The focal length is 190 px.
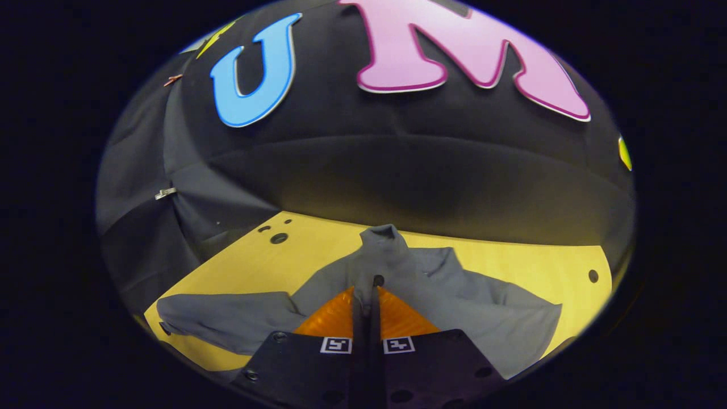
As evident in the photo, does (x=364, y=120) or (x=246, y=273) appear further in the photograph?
(x=246, y=273)

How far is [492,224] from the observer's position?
295 millimetres

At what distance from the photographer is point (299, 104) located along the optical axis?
253mm

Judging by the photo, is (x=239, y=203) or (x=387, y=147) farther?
(x=239, y=203)

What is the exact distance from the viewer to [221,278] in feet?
0.98

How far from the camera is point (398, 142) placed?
0.840 ft

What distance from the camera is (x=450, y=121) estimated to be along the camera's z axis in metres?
0.20

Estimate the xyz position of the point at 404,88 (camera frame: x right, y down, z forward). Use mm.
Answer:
(53, -184, 189)

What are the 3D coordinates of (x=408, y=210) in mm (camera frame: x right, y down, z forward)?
(88, 3, 357)

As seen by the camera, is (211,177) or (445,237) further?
(211,177)

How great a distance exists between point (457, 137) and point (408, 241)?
25.9 cm

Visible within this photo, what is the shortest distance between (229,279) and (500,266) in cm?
57.6

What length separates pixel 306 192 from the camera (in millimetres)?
432

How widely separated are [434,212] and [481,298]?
0.20m

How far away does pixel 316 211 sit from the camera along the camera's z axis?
486 millimetres

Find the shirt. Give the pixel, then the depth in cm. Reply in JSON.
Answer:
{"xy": [454, 289], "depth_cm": 24.2}

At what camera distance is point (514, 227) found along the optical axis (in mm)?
275

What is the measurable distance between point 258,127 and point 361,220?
0.35 meters
